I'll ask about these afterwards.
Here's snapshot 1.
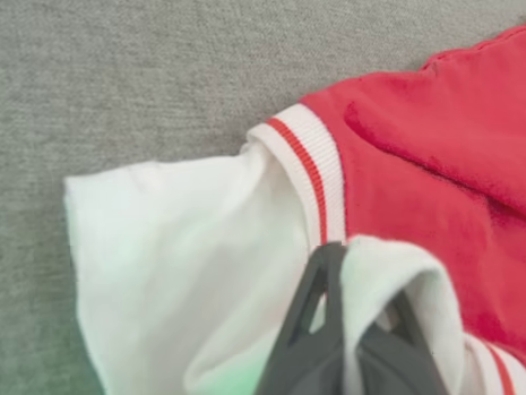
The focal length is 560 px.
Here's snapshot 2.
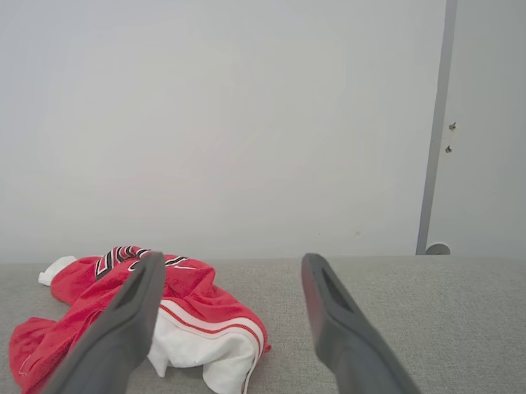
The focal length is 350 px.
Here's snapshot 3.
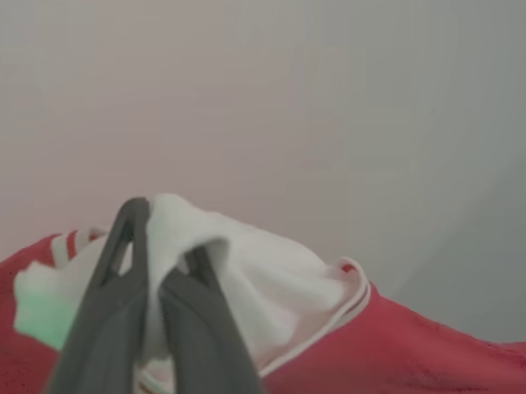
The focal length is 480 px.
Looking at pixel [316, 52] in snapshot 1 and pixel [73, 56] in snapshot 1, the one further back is pixel [316, 52] in snapshot 1.
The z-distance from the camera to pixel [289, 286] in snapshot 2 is 15.3 inches.
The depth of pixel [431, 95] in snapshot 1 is 7.5 inches.
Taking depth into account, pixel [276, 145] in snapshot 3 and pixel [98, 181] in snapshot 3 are 5.5 inches apart.
